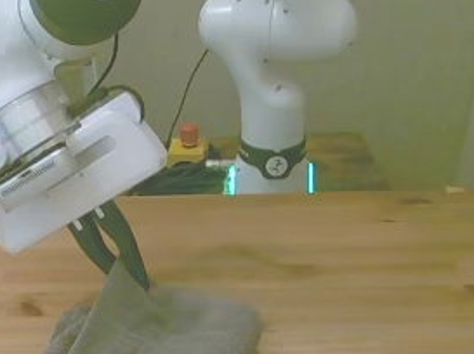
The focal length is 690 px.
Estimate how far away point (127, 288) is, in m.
0.702
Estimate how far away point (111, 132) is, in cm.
64.2
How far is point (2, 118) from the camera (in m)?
0.632
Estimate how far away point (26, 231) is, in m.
0.695
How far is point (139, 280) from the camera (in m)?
0.697
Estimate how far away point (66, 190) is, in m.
0.671
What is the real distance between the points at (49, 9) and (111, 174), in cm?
15.9
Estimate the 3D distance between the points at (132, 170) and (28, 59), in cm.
14.1
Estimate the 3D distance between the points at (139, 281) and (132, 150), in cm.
13.7
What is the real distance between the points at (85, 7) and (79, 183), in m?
0.167
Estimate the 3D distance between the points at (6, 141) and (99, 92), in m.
0.099
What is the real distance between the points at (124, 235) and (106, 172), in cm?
7.1
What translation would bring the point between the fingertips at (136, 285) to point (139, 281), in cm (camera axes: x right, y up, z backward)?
0.4, 0.4, 1.4
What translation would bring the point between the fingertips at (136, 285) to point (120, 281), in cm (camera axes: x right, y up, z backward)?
-1.5, 0.4, 1.0
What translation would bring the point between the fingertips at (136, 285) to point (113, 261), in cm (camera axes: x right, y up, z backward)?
-2.2, 2.5, 1.2
